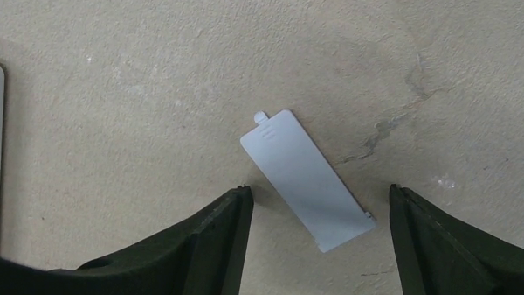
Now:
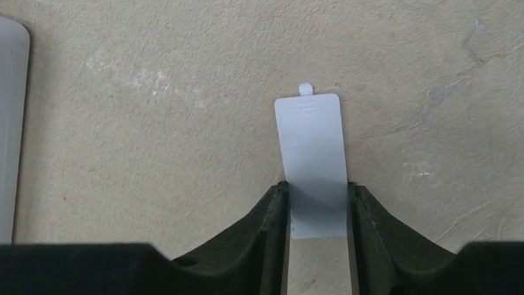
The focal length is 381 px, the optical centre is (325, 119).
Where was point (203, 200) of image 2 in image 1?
[168, 223]
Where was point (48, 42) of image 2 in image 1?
[22, 77]
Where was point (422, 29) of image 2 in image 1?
[365, 65]
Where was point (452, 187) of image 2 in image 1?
hidden
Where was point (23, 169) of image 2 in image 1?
[4, 191]
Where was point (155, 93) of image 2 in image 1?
[119, 123]
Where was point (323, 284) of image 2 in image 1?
out of view
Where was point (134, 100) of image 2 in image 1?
[101, 130]
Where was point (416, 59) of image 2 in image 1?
[361, 94]
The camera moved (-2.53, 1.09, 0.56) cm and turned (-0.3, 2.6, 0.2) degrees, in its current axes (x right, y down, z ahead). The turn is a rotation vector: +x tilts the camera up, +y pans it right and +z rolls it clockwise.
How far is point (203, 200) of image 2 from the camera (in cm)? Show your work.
In image 1: (168, 223)
Lens distortion: small
Without the rotation = (168, 223) rotated by (0.3, -2.6, -0.2) degrees = (148, 224)
Parallax in x = 148 - 203 = -55 px
Pixels from centre = 148 - 325 = -177 px
Depth = (focal length * move right - pixels from centre * move ahead) / parallax = (381 * (-2.53) - (-177) * 0.56) / (-55) = (-963.93 - (-99.12)) / (-55) = -864.81 / (-55) = 15.7 cm
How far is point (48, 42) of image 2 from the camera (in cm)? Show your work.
In image 1: (22, 77)
Lens distortion: small
Without the rotation = (22, 77) rotated by (0.3, -2.6, -0.2) degrees = (-8, 74)
Parallax in x = -8 - 48 = -56 px
Pixels from centre = -8 - 325 = -333 px
Depth = (focal length * move right - pixels from centre * move ahead) / parallax = (381 * (-2.53) - (-333) * 0.56) / (-56) = (-963.93 - (-186.48)) / (-56) = -777.45 / (-56) = 13.9 cm
